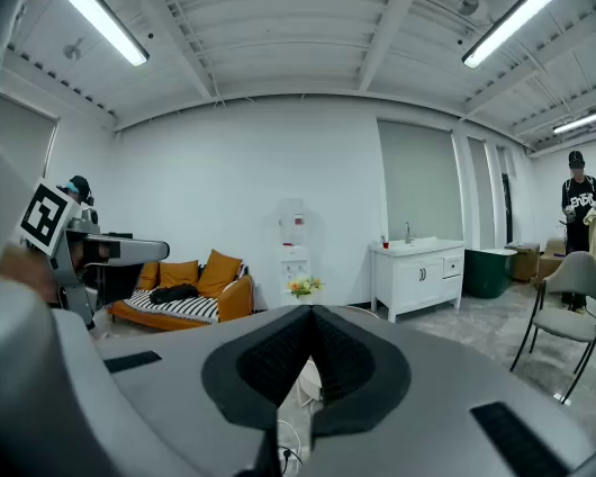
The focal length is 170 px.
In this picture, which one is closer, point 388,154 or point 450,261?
point 450,261

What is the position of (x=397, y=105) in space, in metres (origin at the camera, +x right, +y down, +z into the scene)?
(1.393, -1.880, 1.755)

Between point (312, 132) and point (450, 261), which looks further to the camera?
point (312, 132)

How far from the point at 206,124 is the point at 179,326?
91.34 inches

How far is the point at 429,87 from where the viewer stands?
1397mm

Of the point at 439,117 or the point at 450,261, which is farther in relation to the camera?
the point at 439,117

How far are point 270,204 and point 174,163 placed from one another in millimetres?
1438

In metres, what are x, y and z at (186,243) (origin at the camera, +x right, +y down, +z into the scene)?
(-1.366, 0.081, 1.911)

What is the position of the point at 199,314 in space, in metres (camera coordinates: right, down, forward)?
(-0.815, 0.635, 1.278)

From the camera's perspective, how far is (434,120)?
177.2 cm

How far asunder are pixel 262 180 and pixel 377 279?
1705 millimetres

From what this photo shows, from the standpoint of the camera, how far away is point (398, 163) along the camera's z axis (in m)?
1.90

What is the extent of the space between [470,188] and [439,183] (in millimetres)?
619

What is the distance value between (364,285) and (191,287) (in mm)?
1867

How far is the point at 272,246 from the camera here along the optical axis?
189.0cm

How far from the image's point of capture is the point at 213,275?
1745mm

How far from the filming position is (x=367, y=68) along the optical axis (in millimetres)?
1221

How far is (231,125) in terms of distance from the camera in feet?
5.99

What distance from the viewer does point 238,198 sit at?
1.87 m

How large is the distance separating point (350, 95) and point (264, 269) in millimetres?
2385

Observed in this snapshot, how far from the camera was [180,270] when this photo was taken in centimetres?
176.3
